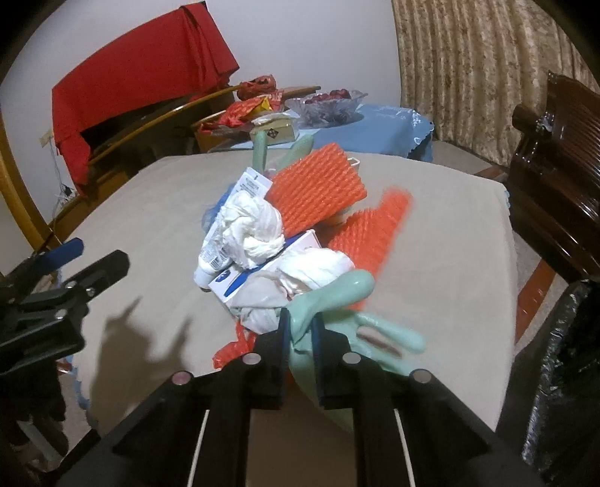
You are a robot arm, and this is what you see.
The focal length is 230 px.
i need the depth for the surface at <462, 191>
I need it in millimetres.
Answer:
That's 285 mm.
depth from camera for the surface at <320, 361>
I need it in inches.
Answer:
The depth is 3.2 in.
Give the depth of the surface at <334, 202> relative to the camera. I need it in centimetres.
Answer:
Around 20.2 cm.
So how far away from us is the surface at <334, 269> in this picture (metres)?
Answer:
I'd estimate 0.152 m.
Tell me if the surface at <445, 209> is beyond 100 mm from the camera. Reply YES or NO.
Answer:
YES
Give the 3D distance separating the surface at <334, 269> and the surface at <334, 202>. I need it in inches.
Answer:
I get 3.0 in.
